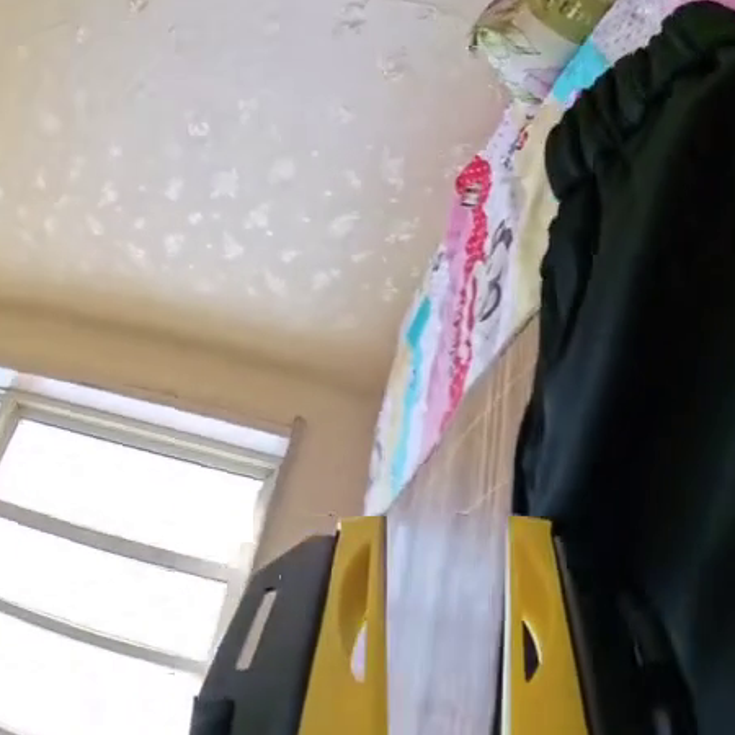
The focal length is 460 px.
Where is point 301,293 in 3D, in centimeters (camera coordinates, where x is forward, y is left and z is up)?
(155.4, 21.7, 24.8)

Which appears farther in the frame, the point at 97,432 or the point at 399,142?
the point at 97,432

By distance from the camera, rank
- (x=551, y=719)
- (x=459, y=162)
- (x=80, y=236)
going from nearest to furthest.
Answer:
(x=551, y=719) < (x=459, y=162) < (x=80, y=236)

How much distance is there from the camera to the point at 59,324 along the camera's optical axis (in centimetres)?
188.7

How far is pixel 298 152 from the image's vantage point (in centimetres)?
117.4

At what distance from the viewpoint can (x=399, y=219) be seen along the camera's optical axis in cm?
125.7

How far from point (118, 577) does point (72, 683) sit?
0.449 metres

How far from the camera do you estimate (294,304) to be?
1.598 m

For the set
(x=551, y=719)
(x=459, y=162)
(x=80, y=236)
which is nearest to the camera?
(x=551, y=719)

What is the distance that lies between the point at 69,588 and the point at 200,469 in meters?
0.721

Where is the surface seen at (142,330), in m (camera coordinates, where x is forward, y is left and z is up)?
(1.874, 0.928, 0.202)

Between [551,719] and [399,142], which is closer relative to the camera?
[551,719]

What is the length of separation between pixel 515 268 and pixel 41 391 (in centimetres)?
208.9

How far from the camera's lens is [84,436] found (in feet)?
6.152

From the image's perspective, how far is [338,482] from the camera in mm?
1613

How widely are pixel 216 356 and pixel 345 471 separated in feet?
2.350

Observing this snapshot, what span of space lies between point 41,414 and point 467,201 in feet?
6.424

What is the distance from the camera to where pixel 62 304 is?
1.819m

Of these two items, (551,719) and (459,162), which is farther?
(459,162)

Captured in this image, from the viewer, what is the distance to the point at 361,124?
1.079 metres

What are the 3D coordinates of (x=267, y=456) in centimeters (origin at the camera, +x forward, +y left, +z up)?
(180.8, 40.4, -33.5)

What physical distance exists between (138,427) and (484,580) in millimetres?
1874

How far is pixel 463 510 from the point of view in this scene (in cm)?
43.4
